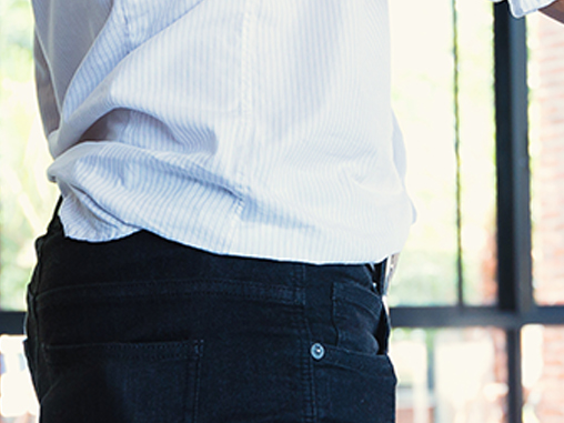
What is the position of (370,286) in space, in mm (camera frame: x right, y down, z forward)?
(78, 66, 1360)

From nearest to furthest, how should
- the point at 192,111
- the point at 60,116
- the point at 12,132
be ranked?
the point at 192,111 < the point at 60,116 < the point at 12,132

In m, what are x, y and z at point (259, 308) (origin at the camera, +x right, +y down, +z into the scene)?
(-0.02, 0.08, 1.26)

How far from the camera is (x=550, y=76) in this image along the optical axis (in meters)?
6.51

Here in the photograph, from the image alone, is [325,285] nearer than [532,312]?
Yes

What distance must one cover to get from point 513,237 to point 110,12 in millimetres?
4974

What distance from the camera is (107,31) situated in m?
1.33

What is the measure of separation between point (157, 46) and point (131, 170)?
103 millimetres

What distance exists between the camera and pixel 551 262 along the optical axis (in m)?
6.40

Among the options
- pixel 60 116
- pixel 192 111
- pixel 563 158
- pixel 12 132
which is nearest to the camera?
pixel 192 111

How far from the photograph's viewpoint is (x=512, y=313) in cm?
620

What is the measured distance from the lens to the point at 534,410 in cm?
636

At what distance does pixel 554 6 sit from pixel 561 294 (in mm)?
5011

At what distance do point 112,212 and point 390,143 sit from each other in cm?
27

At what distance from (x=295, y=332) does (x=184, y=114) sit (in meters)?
0.20

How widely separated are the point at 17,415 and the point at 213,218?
4285mm

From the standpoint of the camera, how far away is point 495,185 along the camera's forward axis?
623 centimetres

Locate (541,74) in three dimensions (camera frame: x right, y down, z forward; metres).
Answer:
(1.10, -0.58, 6.51)

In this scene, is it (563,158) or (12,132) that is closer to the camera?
(12,132)

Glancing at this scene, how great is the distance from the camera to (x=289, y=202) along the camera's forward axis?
4.17ft

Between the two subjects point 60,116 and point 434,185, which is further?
point 434,185

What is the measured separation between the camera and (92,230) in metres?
1.31

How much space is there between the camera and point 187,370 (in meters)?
1.24
